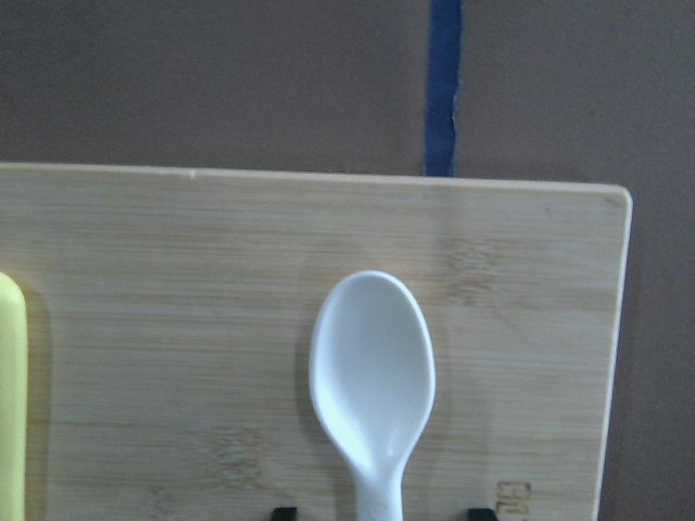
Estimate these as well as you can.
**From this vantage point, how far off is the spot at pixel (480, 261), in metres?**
The spot at pixel (480, 261) sits 0.140 metres from the camera.

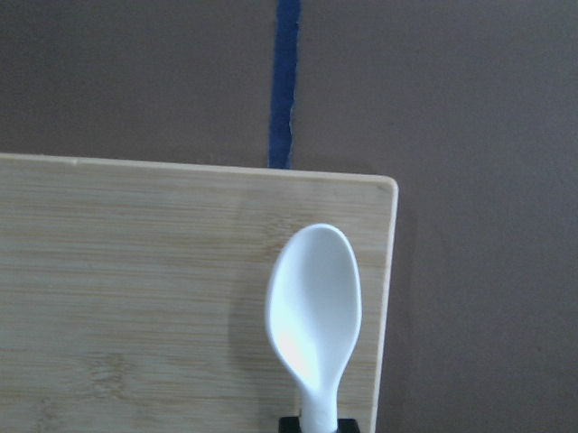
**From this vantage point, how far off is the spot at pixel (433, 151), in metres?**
The spot at pixel (433, 151) sits 0.170 metres from the camera.

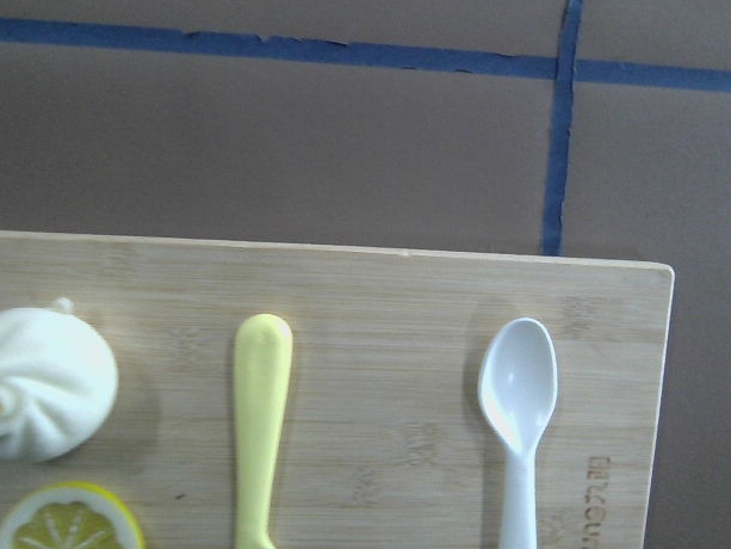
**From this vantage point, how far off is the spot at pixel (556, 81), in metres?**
The spot at pixel (556, 81) sits 0.245 metres from the camera.

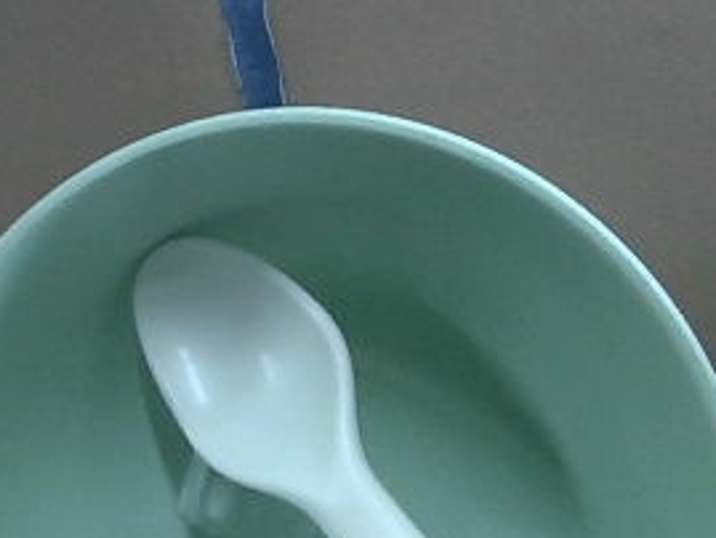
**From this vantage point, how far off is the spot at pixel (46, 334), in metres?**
The spot at pixel (46, 334) sits 0.212 metres from the camera.

